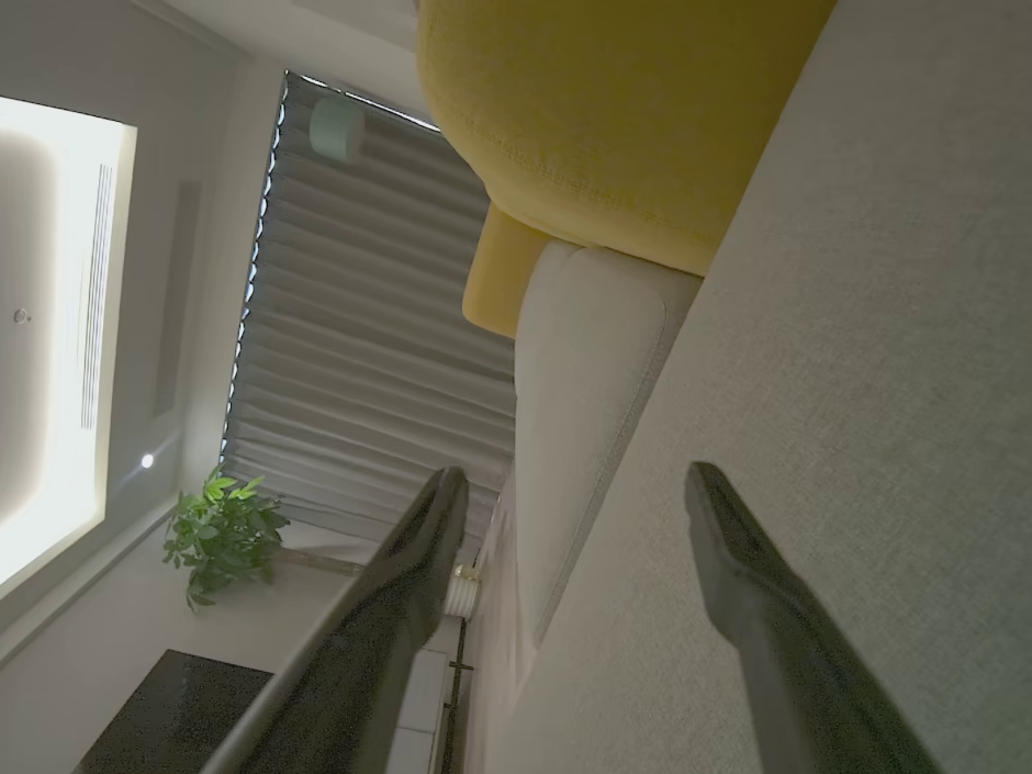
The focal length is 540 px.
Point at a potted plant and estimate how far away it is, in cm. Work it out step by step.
Pixel: (224, 523)
Edge pixels: (166, 561), (277, 509)
Size in the image = √((277 - 166)² + (561 - 509)²) = 123 px
Actual size ≈ 80.1 cm
Distance = focal length × actual size / size in the image = 540 × 80.1 / 123 = 351.7 cm
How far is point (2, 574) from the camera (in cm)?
272.2
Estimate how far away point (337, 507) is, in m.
4.377
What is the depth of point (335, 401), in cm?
405.0
